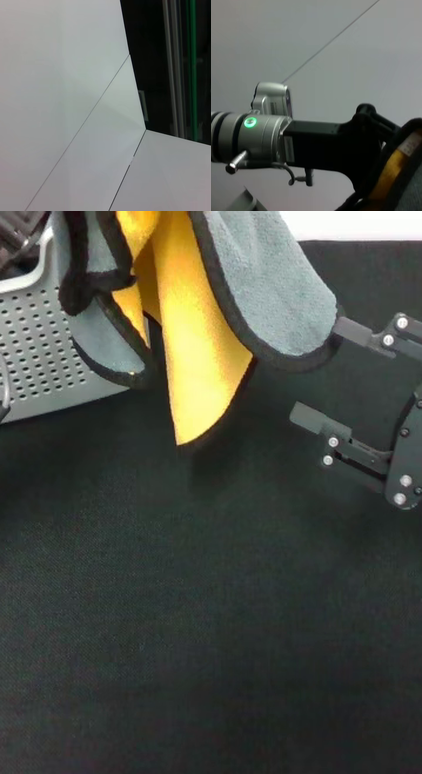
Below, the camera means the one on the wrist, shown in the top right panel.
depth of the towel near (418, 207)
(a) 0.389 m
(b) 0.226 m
(b) 0.226 m
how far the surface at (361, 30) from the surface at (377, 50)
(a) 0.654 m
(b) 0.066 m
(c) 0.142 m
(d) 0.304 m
(b) 0.066 m
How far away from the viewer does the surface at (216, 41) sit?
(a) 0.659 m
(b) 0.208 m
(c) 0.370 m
(a) 0.659 m
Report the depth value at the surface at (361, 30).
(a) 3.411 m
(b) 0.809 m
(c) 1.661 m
(b) 0.809 m
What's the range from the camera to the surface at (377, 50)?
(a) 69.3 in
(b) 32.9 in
(b) 32.9 in
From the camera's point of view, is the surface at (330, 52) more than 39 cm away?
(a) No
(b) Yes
(b) Yes
